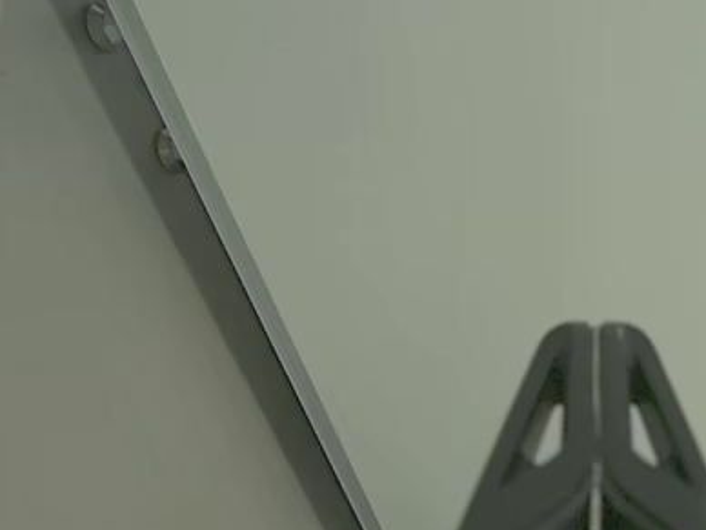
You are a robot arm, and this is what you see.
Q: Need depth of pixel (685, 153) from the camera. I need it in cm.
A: 57
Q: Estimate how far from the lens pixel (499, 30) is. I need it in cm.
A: 58
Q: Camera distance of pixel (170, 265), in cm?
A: 80
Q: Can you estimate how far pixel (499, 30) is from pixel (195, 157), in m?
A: 0.26
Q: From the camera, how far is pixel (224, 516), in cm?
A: 81
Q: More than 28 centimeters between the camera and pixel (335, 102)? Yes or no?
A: yes
